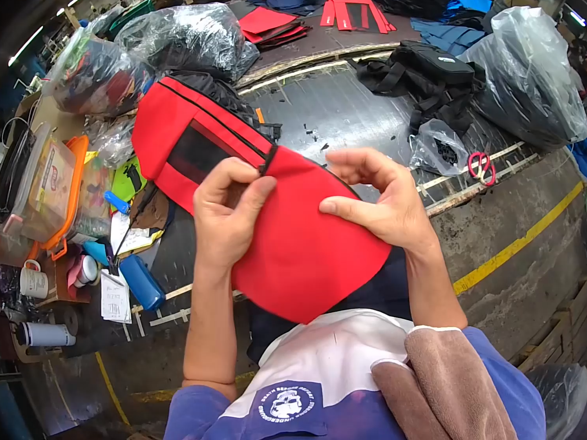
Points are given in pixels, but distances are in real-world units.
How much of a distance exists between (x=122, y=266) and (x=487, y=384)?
0.718m

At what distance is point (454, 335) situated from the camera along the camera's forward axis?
0.208m

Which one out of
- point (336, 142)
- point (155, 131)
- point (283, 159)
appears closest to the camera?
point (283, 159)

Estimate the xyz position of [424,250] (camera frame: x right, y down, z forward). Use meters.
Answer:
(0.152, 0.035, 0.248)

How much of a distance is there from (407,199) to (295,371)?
0.278 metres

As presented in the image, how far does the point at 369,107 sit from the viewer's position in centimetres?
61.5

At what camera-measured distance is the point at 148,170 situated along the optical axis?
1.631 feet

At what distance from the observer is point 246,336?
0.554m

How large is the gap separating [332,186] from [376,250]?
0.105 metres

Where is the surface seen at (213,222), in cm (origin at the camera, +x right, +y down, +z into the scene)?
(-8.7, 0.2, 25.1)

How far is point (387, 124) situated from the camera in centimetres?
58.9

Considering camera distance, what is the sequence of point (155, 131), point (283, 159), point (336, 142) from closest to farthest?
point (283, 159) → point (155, 131) → point (336, 142)

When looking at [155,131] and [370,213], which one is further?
[155,131]

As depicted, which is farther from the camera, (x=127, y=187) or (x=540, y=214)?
(x=540, y=214)

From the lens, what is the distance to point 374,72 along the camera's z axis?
0.607 metres

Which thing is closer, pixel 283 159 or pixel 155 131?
pixel 283 159

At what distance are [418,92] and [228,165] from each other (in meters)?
0.645

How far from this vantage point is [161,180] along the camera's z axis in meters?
0.507

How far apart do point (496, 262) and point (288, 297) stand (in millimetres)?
1442

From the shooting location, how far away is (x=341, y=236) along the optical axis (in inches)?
11.18

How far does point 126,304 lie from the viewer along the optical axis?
0.504 meters

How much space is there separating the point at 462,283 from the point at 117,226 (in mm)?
1589

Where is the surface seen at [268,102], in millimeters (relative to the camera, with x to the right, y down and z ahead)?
(-81, -351, 658)
